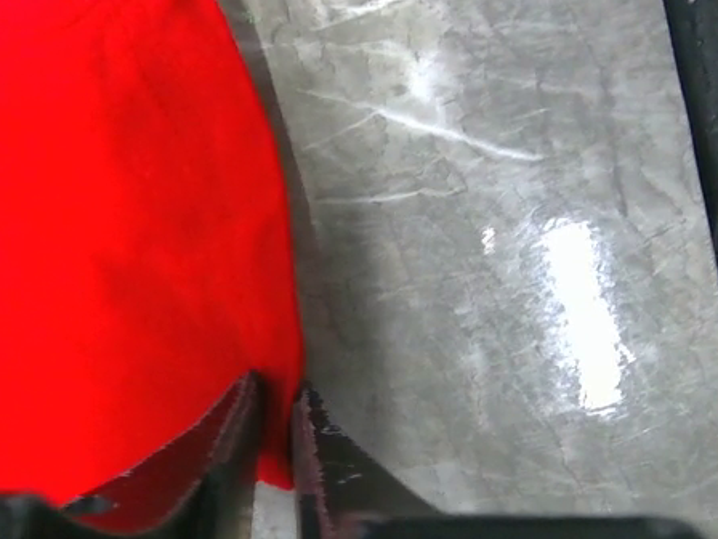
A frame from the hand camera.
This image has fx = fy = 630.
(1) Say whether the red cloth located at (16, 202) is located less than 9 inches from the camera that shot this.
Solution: yes
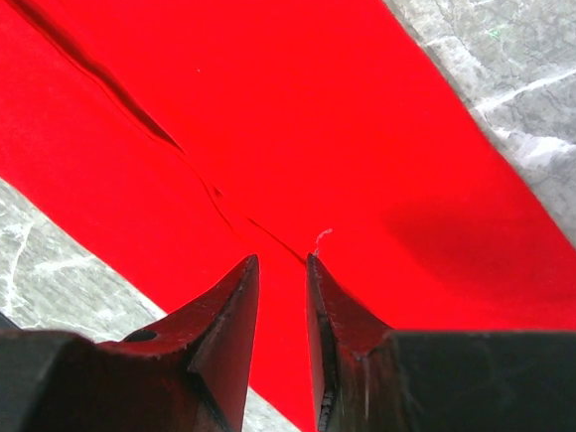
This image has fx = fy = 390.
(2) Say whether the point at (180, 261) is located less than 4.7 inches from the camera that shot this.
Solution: no
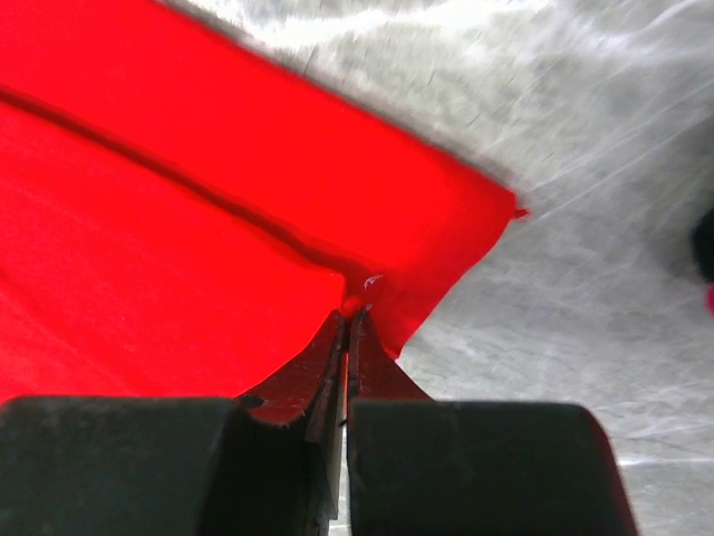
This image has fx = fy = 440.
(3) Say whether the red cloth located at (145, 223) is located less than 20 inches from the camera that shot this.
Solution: yes
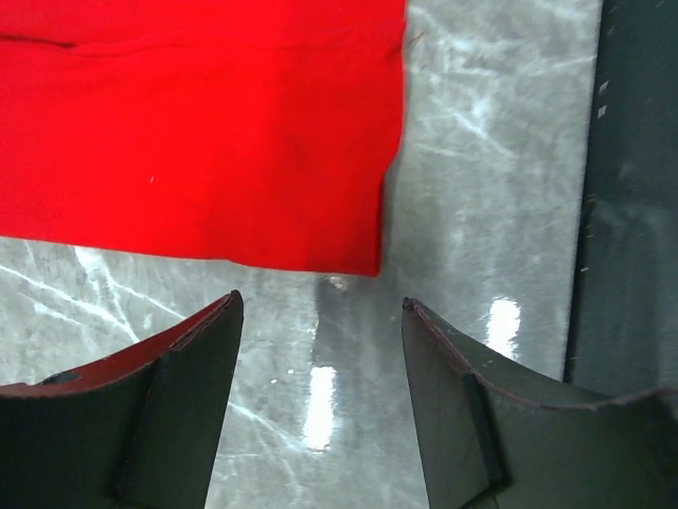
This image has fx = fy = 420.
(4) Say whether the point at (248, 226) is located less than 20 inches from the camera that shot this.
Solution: yes
